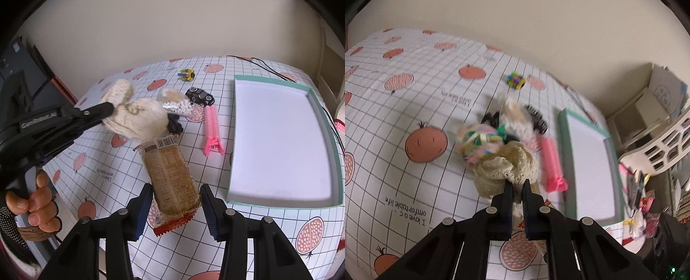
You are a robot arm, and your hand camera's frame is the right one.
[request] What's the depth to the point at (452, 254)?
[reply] 4.4 centimetres
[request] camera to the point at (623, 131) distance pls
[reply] 65.3 centimetres
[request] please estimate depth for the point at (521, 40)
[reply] 42.7 centimetres
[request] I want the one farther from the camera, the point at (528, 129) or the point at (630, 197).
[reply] The point at (630, 197)
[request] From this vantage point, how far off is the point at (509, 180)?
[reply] 11.4 centimetres
